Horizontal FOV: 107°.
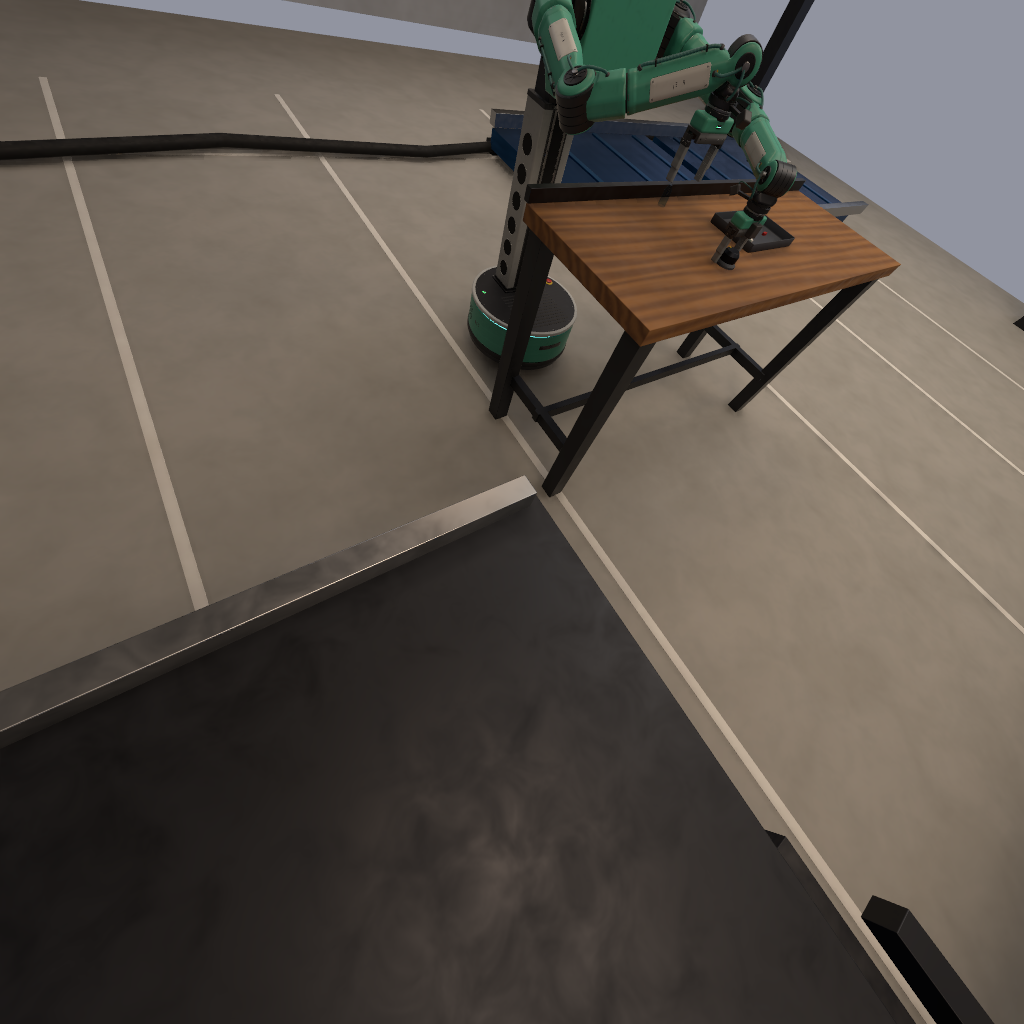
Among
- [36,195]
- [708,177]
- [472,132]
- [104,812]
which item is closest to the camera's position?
[104,812]

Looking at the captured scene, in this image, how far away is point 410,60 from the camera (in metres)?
4.035

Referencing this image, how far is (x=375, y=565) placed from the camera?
44.4 cm

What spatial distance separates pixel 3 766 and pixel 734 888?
0.712 m

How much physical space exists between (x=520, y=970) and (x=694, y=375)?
2749mm

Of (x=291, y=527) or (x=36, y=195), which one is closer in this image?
(x=291, y=527)

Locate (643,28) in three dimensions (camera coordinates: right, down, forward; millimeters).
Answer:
(404, -1485, 1155)

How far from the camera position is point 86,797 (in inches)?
13.08

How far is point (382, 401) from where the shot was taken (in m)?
1.804

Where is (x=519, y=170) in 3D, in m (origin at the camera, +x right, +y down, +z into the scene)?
(0.032, -1.443, 1.589)

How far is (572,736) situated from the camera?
0.438 m

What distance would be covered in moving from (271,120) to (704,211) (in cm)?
340.2

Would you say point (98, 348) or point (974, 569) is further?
point (974, 569)

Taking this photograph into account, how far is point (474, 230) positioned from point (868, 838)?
3804 mm

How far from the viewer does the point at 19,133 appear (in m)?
2.144

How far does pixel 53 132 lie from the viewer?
2212 millimetres

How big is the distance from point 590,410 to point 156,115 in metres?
3.729

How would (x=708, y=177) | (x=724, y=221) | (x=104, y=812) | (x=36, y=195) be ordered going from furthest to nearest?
(x=708, y=177) → (x=36, y=195) → (x=724, y=221) → (x=104, y=812)

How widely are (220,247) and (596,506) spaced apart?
2469mm

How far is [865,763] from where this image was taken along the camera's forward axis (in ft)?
4.852

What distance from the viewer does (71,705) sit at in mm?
337

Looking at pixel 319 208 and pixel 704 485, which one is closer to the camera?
pixel 704 485

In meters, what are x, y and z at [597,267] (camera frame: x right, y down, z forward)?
(0.240, -0.686, 1.054)
